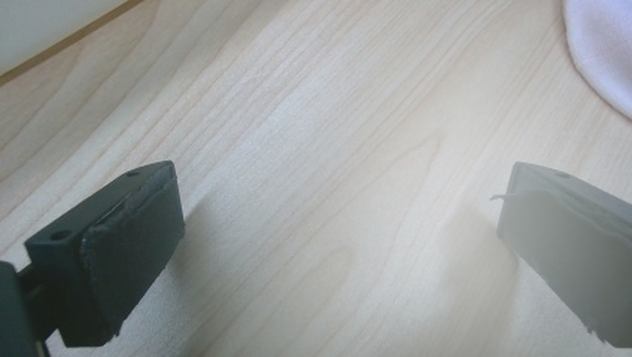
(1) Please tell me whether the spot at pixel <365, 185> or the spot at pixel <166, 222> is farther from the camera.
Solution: spot at pixel <365, 185>
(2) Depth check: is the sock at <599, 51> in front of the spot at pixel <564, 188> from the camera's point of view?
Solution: Nope
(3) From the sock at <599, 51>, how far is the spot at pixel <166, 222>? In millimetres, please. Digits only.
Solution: 159
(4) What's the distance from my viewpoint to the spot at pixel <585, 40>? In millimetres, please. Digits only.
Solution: 122
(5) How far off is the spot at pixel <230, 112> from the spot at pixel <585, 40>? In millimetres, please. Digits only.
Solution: 135
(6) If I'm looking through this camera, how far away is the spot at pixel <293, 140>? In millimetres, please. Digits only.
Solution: 106
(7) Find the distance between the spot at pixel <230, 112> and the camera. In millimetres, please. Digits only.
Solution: 111
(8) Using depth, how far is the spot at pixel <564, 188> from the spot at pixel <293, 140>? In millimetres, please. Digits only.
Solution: 73
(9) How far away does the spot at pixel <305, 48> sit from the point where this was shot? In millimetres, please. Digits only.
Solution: 122
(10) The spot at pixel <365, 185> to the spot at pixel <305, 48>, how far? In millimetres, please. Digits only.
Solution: 59
